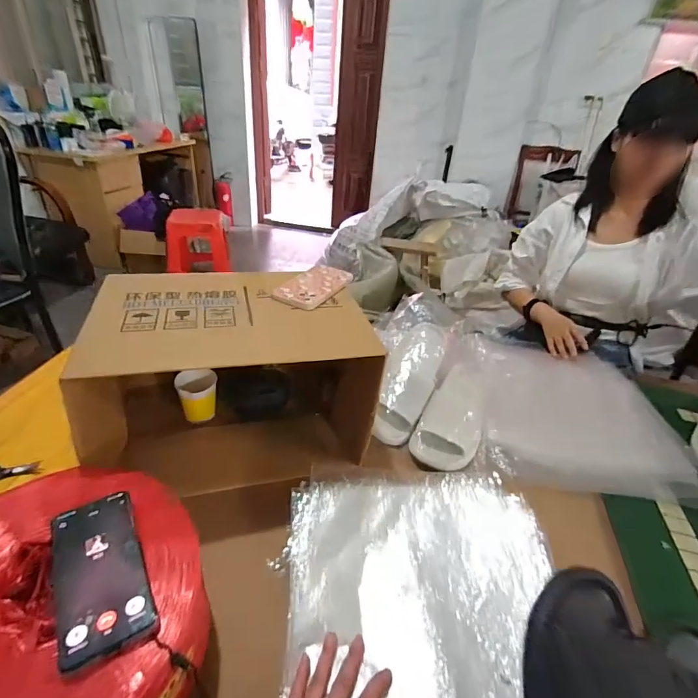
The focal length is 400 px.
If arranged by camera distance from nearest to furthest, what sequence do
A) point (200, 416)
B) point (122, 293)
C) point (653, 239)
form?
1. point (122, 293)
2. point (200, 416)
3. point (653, 239)

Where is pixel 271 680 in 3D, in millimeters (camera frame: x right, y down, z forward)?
(-94, 401, 484)

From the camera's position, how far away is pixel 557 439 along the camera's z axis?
0.798 meters

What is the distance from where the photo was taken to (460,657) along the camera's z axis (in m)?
0.455

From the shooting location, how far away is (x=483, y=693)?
429mm

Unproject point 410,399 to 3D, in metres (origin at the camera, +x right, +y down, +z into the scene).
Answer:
(0.117, 0.096, 0.761)

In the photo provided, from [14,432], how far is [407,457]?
725 mm

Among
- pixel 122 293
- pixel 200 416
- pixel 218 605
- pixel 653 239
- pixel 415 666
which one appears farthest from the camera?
pixel 653 239

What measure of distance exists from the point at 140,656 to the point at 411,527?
0.361 m

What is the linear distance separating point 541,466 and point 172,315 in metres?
0.685

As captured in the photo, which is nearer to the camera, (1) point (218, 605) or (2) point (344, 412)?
(1) point (218, 605)

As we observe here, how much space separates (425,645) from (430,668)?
0.071 ft

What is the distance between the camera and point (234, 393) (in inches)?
30.58

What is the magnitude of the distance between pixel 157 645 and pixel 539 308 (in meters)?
1.161

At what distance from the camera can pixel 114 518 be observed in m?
0.438

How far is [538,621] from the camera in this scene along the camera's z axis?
0.322 meters

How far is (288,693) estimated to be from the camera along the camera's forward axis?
429 millimetres

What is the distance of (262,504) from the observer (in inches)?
23.70

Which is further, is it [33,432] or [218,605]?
[33,432]

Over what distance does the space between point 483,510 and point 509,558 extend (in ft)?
0.237

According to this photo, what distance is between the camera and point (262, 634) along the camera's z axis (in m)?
0.514

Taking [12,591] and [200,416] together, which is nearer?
[12,591]

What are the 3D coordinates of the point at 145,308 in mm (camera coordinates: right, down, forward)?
(-305, -60, 599)
